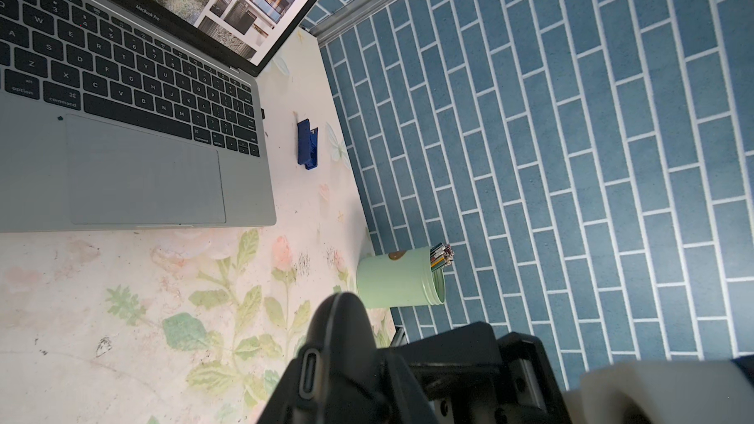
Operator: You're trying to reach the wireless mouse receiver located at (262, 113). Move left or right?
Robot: Left.
